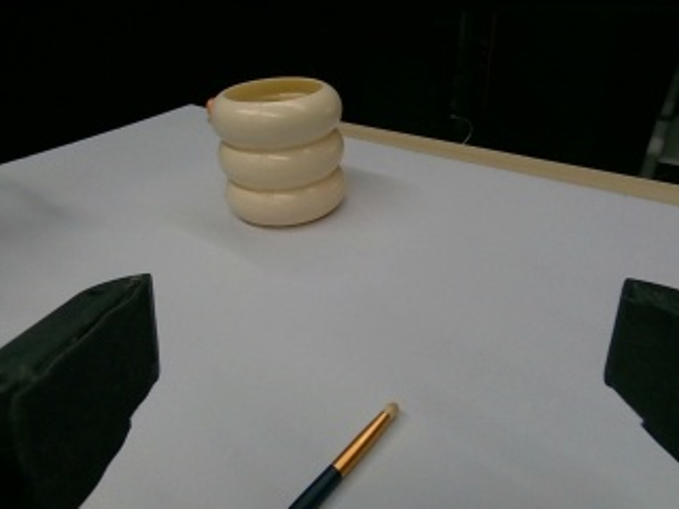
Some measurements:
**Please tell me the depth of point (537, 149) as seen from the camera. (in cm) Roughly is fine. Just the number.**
160

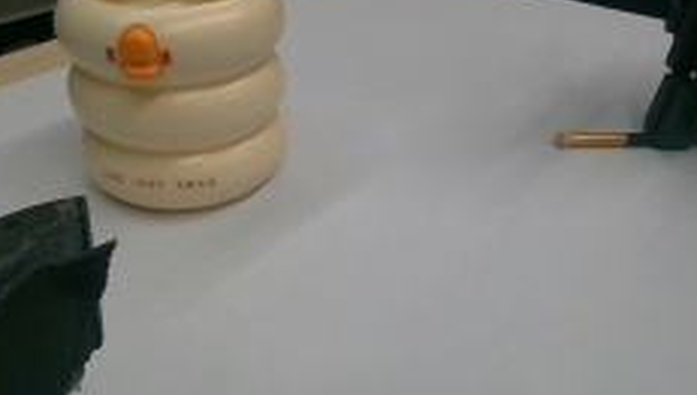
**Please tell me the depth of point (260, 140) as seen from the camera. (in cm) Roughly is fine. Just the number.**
32

